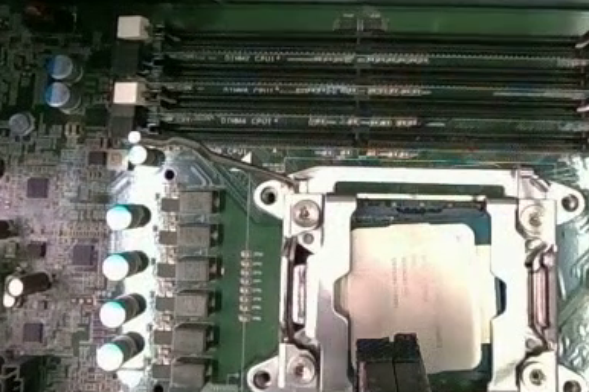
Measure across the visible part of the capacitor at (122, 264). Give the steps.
Physical span ≈ 1.4 cm
Edge pixels: (103, 272), (147, 255)
Apparent span = √((147 - 103)² + (272 - 255)²) = 47 px
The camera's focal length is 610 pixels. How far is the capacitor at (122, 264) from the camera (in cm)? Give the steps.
Depth = focal length · physical span / apparent span = 610 · 1.4 / 47 = 18.2 cm
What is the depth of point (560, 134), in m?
0.190
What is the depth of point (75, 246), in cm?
19.0
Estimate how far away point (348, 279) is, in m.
0.180
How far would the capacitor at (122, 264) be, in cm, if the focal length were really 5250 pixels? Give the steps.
Depth = focal length · physical span / apparent span = 5250 · 1.4 / 47 = 156.4 cm
